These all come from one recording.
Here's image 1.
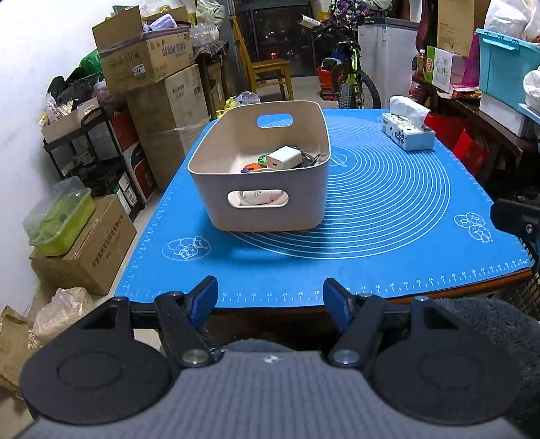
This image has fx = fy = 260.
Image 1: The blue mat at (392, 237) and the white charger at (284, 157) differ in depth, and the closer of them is the blue mat.
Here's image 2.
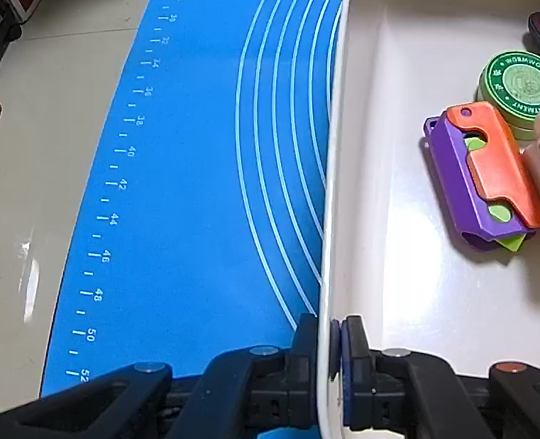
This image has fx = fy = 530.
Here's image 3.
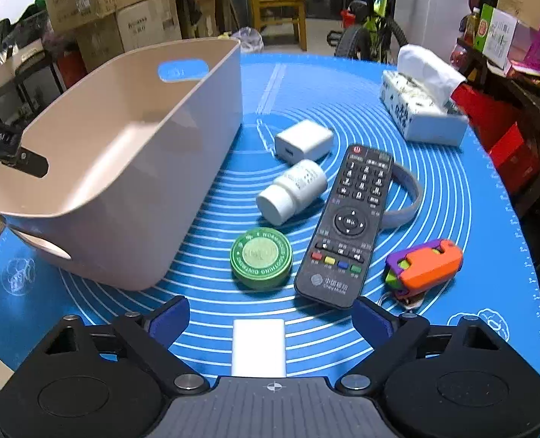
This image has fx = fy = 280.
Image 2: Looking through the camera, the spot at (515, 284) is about 8.6 inches away.
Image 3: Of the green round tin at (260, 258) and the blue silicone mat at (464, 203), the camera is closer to the green round tin.
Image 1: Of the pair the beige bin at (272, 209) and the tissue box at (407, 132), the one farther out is the tissue box.
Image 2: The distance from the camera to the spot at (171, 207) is 10.1 inches.
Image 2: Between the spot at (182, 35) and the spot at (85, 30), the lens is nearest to the spot at (182, 35).
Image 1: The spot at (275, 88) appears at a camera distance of 106.1 inches.
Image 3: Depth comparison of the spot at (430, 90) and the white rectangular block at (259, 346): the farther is the spot at (430, 90).
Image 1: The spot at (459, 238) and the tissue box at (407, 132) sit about 11.5 inches from each other.
